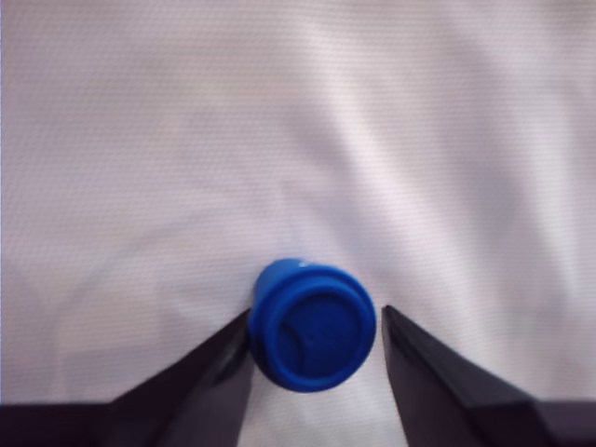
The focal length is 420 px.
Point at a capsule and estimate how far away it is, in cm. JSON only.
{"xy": [313, 325], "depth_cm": 11.0}
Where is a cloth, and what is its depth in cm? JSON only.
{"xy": [298, 141], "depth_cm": 14.8}
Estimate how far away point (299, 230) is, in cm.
15.4
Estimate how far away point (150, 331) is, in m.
0.15
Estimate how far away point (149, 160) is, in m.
0.14
